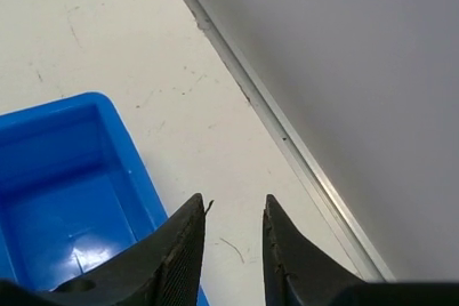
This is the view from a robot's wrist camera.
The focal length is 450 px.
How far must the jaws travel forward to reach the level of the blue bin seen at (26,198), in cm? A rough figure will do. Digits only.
11
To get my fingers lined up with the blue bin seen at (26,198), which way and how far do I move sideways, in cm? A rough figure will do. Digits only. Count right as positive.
-17
